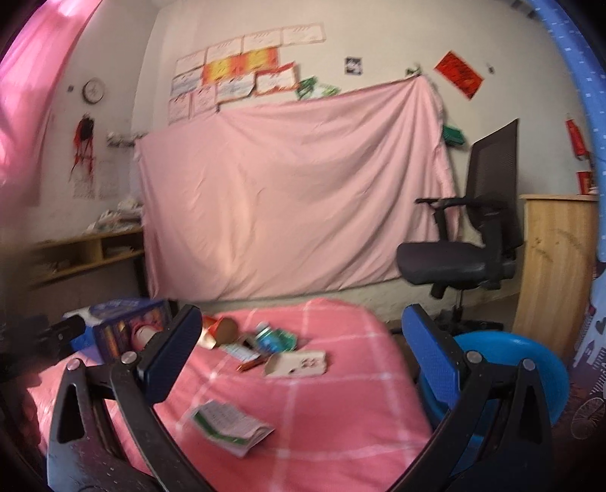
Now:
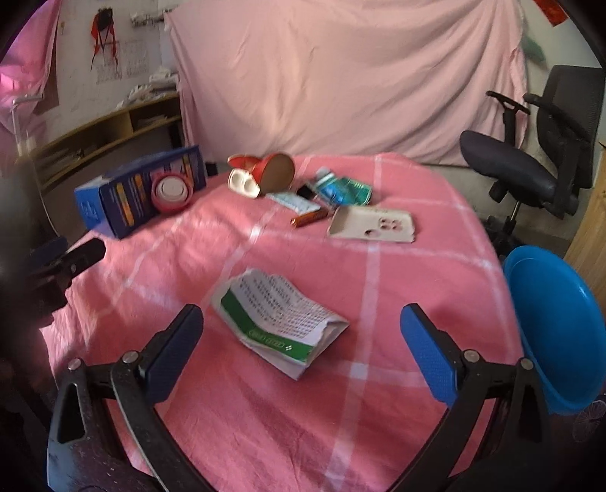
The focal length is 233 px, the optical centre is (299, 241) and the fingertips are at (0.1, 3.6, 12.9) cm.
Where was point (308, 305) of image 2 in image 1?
[248, 419]
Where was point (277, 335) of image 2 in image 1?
[229, 435]
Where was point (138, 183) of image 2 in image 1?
[121, 327]
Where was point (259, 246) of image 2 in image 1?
[216, 385]
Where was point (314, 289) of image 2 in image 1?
[253, 410]
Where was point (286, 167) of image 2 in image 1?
[233, 326]
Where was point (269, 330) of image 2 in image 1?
[224, 433]
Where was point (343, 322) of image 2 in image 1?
[271, 427]
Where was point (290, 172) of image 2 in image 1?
[236, 330]
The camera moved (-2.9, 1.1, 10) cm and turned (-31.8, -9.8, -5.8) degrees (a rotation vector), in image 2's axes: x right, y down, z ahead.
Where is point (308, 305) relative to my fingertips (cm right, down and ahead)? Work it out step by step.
In image 1: (248, 419)
Lens distortion: too large to triangulate
Depth ~ 13.4 cm
Right of the camera = (x - centre x) * depth / focal length = (308 - 299) * 13.4 / 233 = 0.5 cm
Down from the camera = (y - centre y) * depth / focal length = (305 - 241) * 13.4 / 233 = 3.7 cm
Offset = (right, down, depth) - fingertips = (0.5, 3.7, 13.4) - (0.1, 3.6, 12.9) = (0.4, 0.1, 0.5) cm
Would closing now pinch that exact spot? yes
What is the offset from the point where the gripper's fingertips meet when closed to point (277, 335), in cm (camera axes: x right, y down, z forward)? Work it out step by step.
In image 1: (229, 435)
Lens distortion: too large to triangulate
Depth ~ 11.2 cm
Right of the camera ~ -1.1 cm
Down from the camera ~ 4.8 cm
Offset = (right, down, depth) - fingertips = (-1.1, 4.8, 11.2) - (0.1, 3.6, 12.9) = (-1.2, 1.2, -1.7) cm
Would closing now pinch that exact spot? yes
